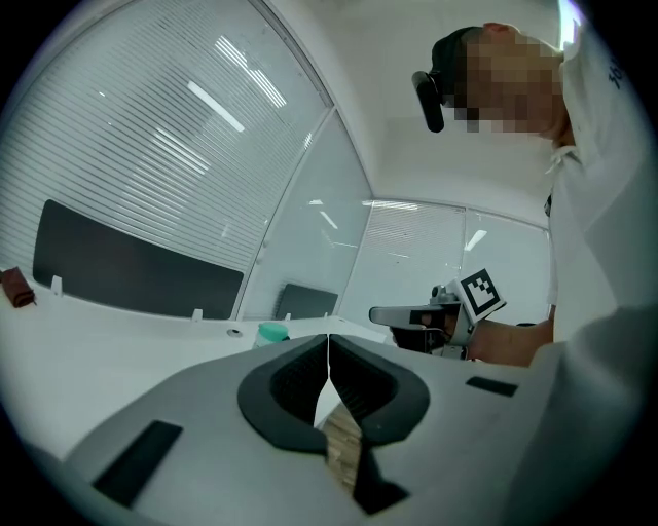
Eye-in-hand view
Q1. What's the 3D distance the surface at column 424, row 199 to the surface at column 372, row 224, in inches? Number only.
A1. 28.1

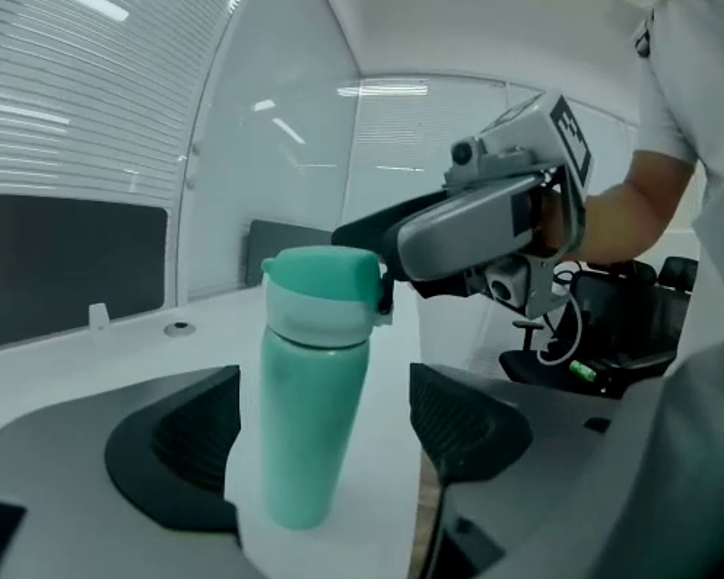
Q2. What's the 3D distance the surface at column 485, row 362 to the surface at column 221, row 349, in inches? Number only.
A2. 67.4

